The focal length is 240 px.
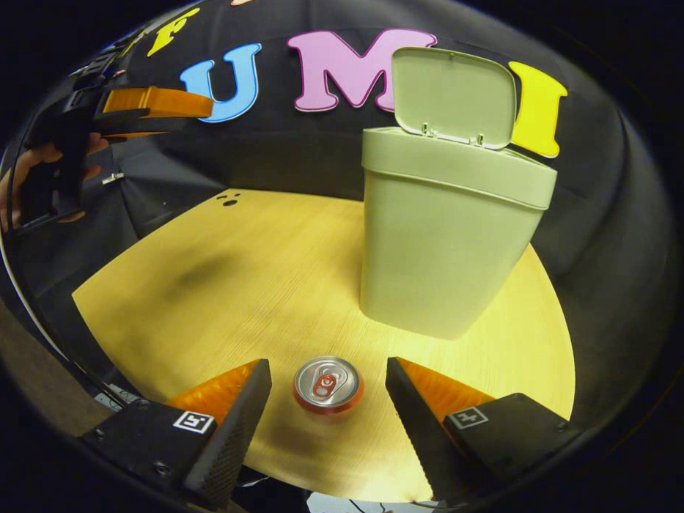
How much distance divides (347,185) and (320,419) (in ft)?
2.074

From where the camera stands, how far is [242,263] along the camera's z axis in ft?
1.452

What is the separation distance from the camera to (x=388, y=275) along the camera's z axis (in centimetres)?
27.0

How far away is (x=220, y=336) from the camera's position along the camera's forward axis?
0.293 metres

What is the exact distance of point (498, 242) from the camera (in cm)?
18.2

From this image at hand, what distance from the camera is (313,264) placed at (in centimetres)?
44.0

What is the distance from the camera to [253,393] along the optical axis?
0.329 feet

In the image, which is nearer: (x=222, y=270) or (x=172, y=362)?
(x=172, y=362)

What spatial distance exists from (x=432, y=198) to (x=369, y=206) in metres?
0.067

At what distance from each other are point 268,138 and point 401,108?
432mm

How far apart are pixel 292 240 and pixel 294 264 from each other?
0.307 feet

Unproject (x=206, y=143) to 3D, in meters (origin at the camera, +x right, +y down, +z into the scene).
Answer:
(-0.446, -0.444, 0.612)

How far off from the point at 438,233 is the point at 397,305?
129 millimetres

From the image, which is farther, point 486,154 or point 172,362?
point 172,362

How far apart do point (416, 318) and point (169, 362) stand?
1.178 feet

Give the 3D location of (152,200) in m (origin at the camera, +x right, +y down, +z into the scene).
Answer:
(-0.756, -0.271, 0.695)

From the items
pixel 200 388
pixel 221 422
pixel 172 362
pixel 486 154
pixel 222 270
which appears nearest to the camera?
pixel 221 422

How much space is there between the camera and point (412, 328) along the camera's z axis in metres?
0.306

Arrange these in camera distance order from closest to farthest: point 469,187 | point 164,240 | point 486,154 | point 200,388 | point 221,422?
point 221,422
point 200,388
point 486,154
point 469,187
point 164,240

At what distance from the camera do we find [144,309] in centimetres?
31.5

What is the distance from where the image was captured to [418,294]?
26.6cm

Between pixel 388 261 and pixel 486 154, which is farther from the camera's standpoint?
pixel 388 261

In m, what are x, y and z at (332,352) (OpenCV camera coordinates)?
(-0.011, 0.141, 0.284)
